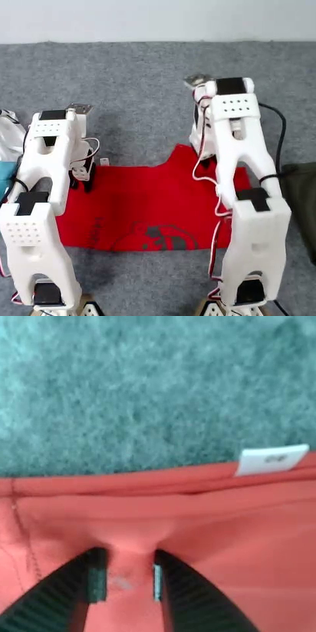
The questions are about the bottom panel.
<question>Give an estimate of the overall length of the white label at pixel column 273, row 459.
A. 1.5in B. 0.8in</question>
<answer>B.</answer>
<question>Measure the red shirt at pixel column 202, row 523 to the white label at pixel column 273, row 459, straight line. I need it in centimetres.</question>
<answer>3.0cm</answer>
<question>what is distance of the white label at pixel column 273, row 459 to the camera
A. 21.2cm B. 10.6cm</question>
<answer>B.</answer>
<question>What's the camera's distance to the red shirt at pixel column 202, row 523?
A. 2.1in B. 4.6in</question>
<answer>B.</answer>
